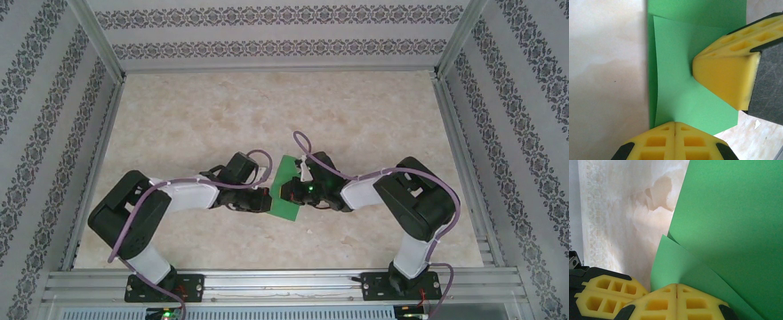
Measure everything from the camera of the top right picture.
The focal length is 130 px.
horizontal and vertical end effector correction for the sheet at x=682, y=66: Right: 0.005 metres, up: 0.041 metres.
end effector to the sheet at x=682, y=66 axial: 0.016 metres.
